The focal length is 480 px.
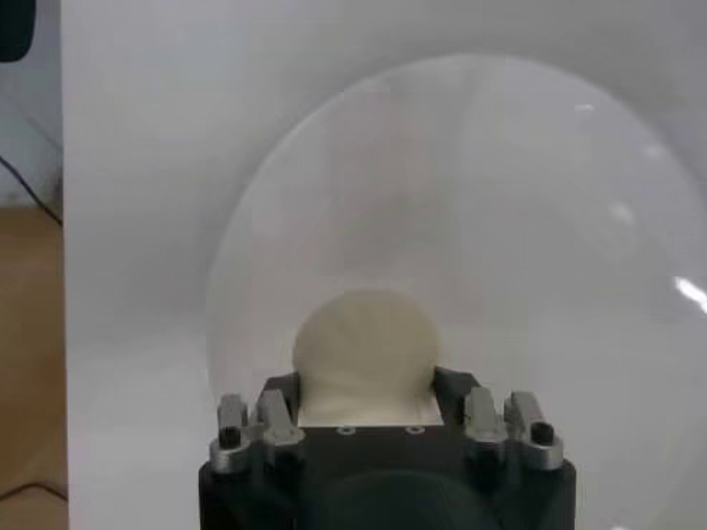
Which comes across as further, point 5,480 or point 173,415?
point 5,480

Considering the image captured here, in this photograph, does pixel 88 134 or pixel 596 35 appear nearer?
pixel 88 134

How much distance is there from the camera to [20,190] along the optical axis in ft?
2.515

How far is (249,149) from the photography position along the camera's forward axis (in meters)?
0.275

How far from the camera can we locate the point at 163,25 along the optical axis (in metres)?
0.266

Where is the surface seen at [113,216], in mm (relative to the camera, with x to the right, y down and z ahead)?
(-137, -27, 267)

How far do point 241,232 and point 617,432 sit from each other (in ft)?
0.867

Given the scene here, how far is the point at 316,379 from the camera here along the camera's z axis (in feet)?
0.732

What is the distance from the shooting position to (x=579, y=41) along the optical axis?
11.71 inches

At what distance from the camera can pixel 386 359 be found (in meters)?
0.227

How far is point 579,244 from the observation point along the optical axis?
11.58 inches

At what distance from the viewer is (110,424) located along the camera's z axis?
0.270 m

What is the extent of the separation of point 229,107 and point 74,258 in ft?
0.404

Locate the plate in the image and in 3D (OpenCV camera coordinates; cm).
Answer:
(560, 231), at (12.7, -2.1, 29.3)

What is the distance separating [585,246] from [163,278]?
0.836 feet

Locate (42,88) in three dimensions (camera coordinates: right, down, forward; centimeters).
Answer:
(-48.4, -27.4, 72.9)

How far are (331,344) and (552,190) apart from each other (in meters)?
0.167

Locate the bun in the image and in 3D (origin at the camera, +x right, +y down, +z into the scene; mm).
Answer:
(366, 339), at (6, 36, 229)
